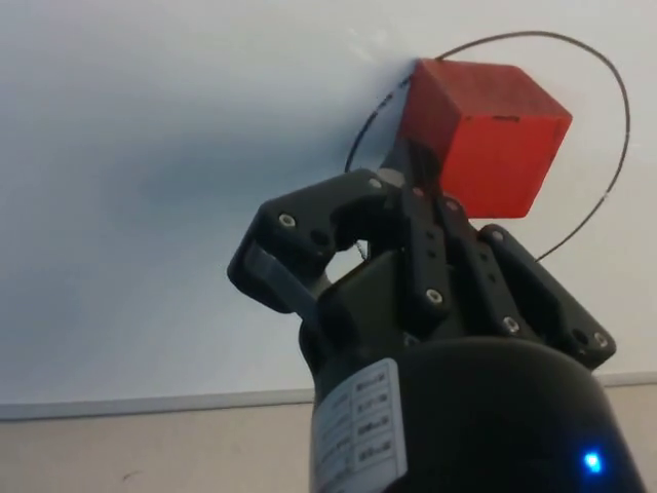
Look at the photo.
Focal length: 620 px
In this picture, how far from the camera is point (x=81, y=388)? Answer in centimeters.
Around 38.0 cm
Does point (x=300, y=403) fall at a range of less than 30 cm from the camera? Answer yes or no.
No
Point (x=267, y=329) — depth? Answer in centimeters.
Around 37.9 cm
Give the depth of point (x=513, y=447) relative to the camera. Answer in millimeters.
Around 104 mm
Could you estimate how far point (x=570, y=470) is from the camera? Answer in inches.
Around 4.0 in
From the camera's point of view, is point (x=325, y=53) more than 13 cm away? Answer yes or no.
Yes
